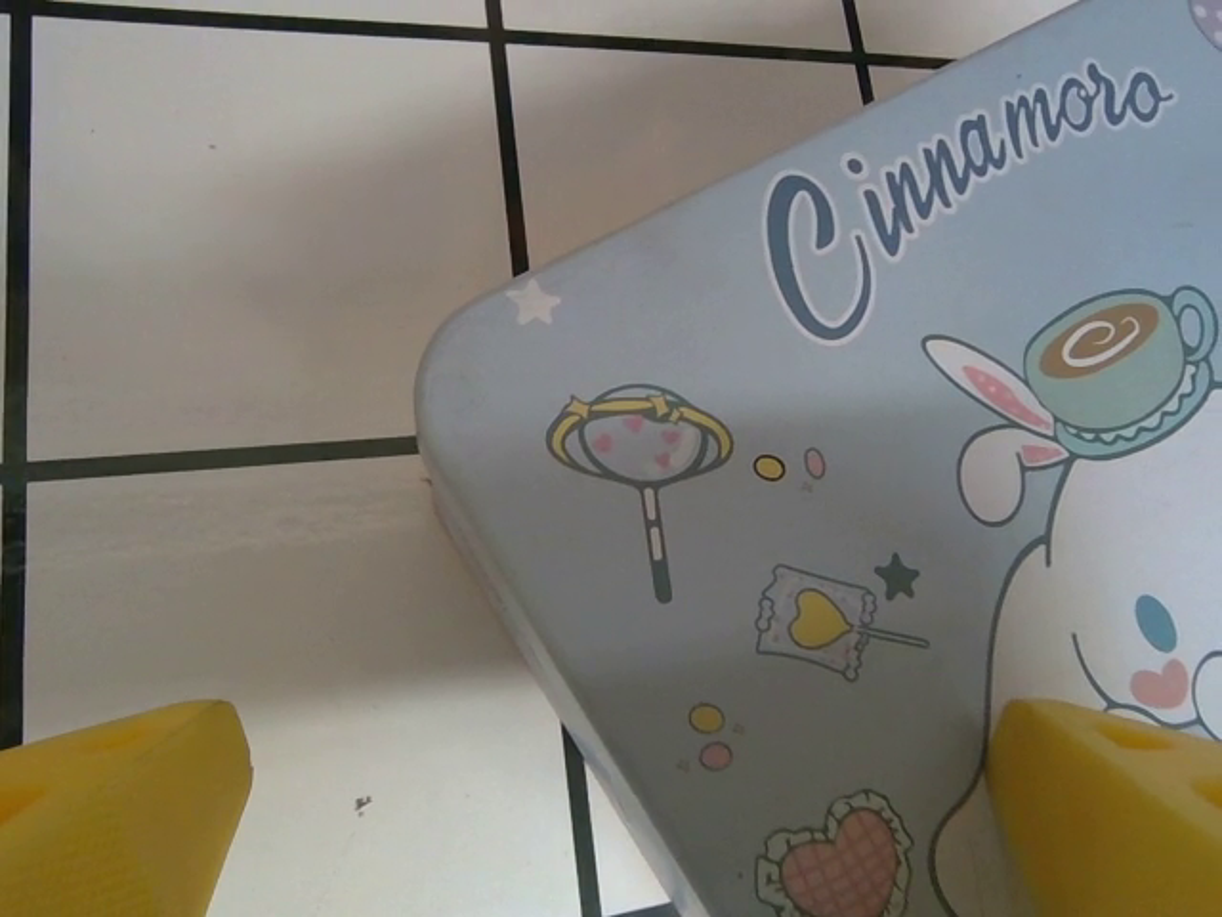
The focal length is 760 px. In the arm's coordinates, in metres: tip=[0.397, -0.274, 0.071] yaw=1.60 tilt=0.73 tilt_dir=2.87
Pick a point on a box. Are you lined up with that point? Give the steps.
Box: at (764, 478)
Going straight down, the gripper lands at: (618, 738)
Offset right in the picture: about 0.015 m
Offset up in the picture: about 0.032 m
Picture right, in the arm's axes = (cos(yaw), sin(yaw)) = (cos(1.60), sin(1.60)) = (-0.029, 1.000)
Picture up, in the arm's axes = (-sin(yaw), cos(yaw)) = (-1.000, -0.029)
Move = offset right * picture right + offset up * picture up = 0.015 * (-0.029, 1.000) + 0.032 * (-1.000, -0.029) = (-0.032, 0.014) m
Target = tip + move = (0.397, -0.274) + (-0.032, 0.014) = (0.365, -0.260) m
Length of the move = sqrt((-0.032)^2 + 0.014^2) = 0.035 m
Lined up (within 0.02 m)? 0.035 >= 0.02, so no
